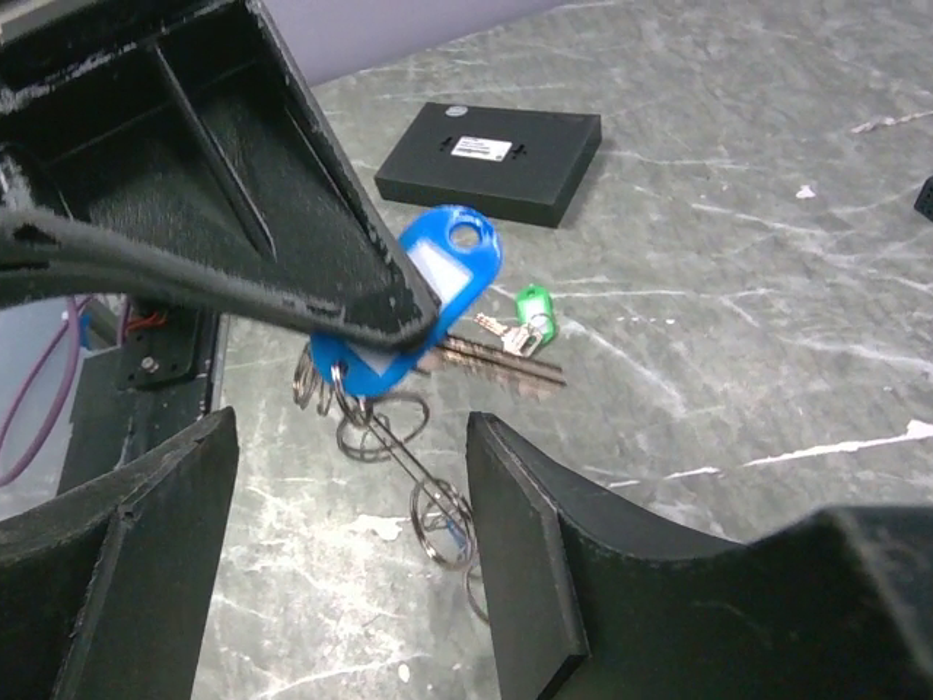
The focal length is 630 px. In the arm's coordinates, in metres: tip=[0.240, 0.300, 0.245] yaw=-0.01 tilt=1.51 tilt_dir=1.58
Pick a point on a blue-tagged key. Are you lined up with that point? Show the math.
Blue-tagged key: pixel (458, 263)
Where the gripper would land if lowered vertically: (352, 426)
Error right in the image ~ 0.033 m
Error up in the image ~ 0.019 m
Image right, in the arm's axes = (cos(yaw), sin(yaw)) = (cos(-0.01), sin(-0.01)) = (1.000, -0.010)
Image up, in the arm's axes = (-sin(yaw), cos(yaw)) = (0.010, 1.000)
Move = error right * image right + error up * image up = 0.033 * (1.000, -0.010) + 0.019 * (0.010, 1.000) = (0.033, 0.019) m
New position = tip + move = (0.240, 0.300) + (0.033, 0.019) = (0.273, 0.319) m
Distance to move = sqrt(0.033**2 + 0.019**2) = 0.038 m
Lined up (within 0.02 m)? 0.038 >= 0.02, so no
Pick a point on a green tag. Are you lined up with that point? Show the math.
Green tag: pixel (535, 306)
Where the gripper would land if lowered vertically: (352, 426)
Error right in the image ~ 0.049 m
Error up in the image ~ 0.208 m
Image right, in the arm's axes = (cos(yaw), sin(yaw)) = (cos(-0.01), sin(-0.01)) = (1.000, -0.010)
Image up, in the arm's axes = (-sin(yaw), cos(yaw)) = (0.010, 1.000)
Move = error right * image right + error up * image up = 0.049 * (1.000, -0.010) + 0.208 * (0.010, 1.000) = (0.051, 0.208) m
New position = tip + move = (0.240, 0.300) + (0.051, 0.208) = (0.291, 0.508) m
Distance to move = sqrt(0.051**2 + 0.208**2) = 0.214 m
Lined up (within 0.02 m)? 0.214 >= 0.02, so no
